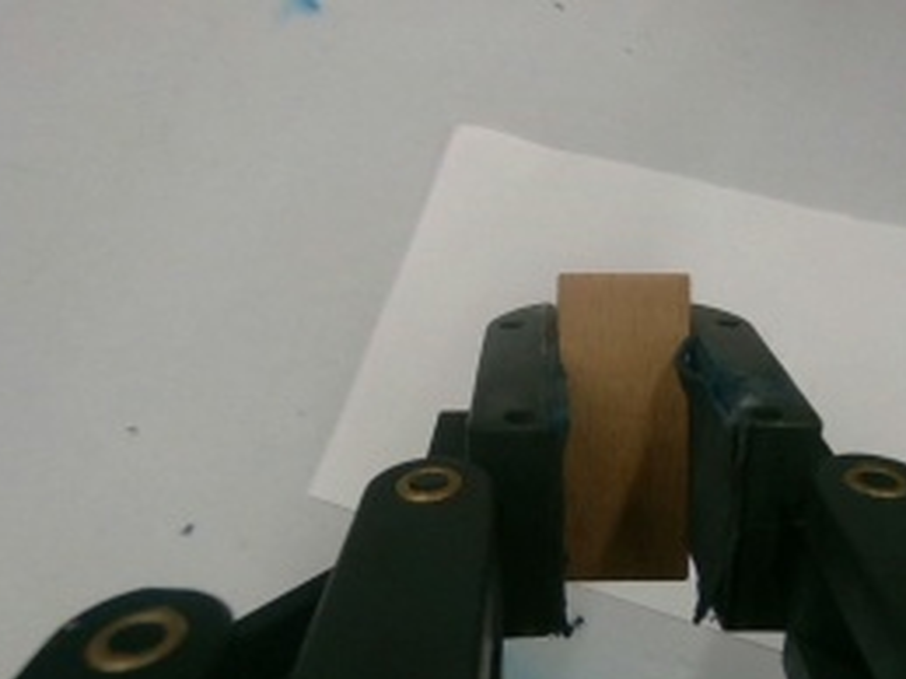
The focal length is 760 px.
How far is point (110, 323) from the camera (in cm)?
19.4
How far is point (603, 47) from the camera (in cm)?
20.4
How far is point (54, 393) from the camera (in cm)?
19.0
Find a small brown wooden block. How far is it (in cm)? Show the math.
Location: (620, 309)
Edges: (622, 274), (622, 579)
Apparent size = 579 - 274 = 305 px
Physical size ≈ 4.0 cm
Depth = focal length × physical size / apparent size = 760 × 4.0 / 305 = 10.0 cm
